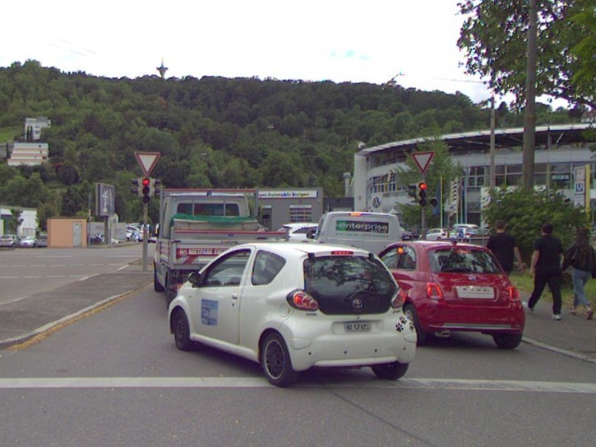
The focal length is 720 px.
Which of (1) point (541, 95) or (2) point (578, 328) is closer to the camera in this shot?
(2) point (578, 328)

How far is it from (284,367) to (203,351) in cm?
209

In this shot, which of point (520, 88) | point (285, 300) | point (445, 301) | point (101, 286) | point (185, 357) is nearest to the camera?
point (285, 300)

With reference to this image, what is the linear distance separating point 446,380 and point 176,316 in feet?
11.3

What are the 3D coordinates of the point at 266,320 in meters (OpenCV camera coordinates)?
(-0.34, 0.97, 7.47)

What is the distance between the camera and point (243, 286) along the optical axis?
7.99m

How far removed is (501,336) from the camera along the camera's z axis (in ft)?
36.5

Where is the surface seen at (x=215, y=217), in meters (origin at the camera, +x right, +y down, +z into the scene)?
(-1.69, -0.11, 14.55)

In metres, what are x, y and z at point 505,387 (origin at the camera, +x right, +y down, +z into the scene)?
(2.13, 1.67, 8.20)

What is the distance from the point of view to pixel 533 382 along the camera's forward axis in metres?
8.42

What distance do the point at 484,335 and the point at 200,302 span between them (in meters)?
5.13

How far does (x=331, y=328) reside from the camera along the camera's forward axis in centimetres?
737

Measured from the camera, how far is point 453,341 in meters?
11.2

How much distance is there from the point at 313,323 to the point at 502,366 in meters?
3.22

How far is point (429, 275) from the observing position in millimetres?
10868

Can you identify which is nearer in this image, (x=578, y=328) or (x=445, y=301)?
(x=445, y=301)

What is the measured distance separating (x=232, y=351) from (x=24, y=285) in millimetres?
10431

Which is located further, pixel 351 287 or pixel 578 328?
pixel 578 328

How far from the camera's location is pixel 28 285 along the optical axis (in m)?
16.8

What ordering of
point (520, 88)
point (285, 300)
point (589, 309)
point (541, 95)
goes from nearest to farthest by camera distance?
point (285, 300) < point (589, 309) < point (520, 88) < point (541, 95)

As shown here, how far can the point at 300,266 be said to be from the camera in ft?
24.9

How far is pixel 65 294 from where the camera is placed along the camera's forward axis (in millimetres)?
14233

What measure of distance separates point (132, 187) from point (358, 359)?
16.9 meters
